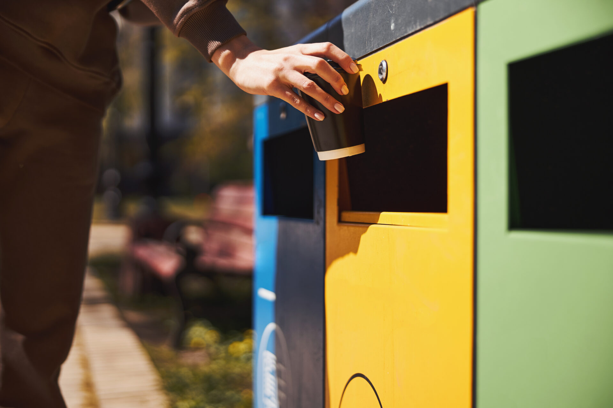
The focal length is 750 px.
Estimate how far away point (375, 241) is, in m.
0.821
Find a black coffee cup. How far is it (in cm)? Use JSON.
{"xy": [334, 123], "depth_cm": 79.9}
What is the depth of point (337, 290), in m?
0.903
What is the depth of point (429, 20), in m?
0.737
